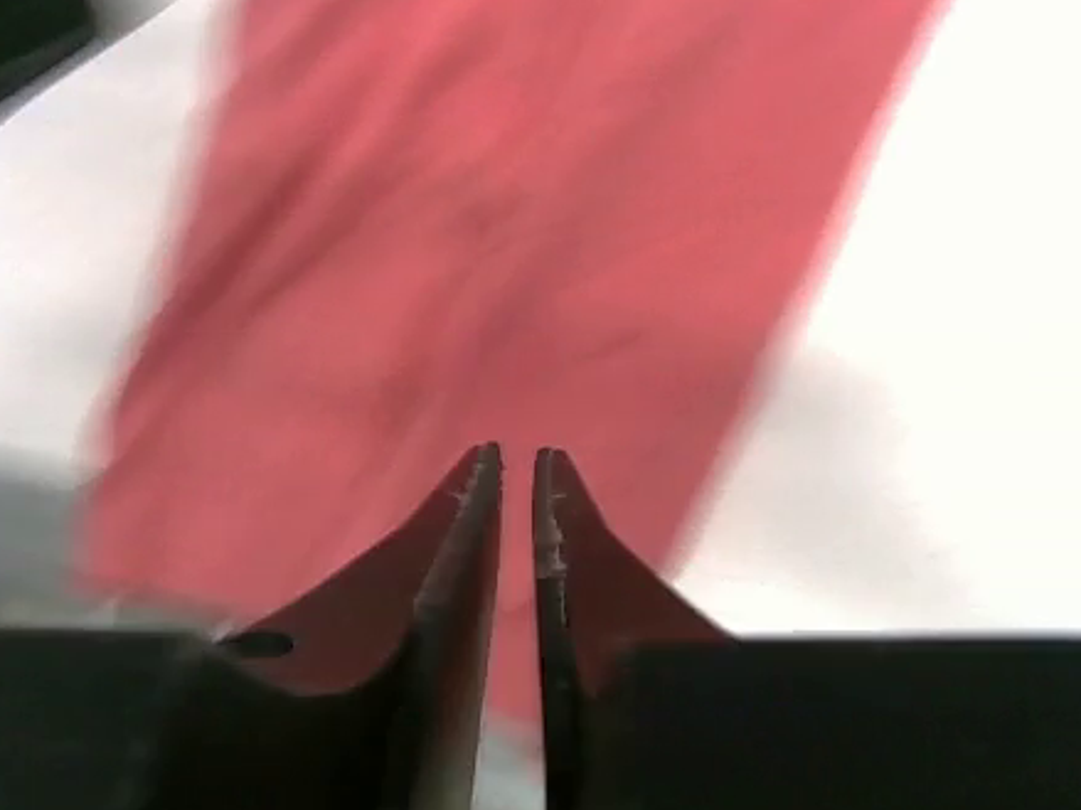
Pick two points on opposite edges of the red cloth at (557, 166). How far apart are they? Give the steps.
True size ≈ 19.6 cm
Edges: (234, 65), (815, 247)
Apparent size = sqrt((815 - 234)^2 + (247 - 65)^2) = 609 px
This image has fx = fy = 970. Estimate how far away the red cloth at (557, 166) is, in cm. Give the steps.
Distance = focal length * true size / apparent size = 970 * 19.6 / 609 = 31.2 cm
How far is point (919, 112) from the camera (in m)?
0.276
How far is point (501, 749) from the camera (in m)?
0.331
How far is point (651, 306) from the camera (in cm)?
29.7
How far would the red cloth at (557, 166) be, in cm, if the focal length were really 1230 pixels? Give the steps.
Distance = focal length * true size / apparent size = 1230 * 19.6 / 609 = 39.6 cm
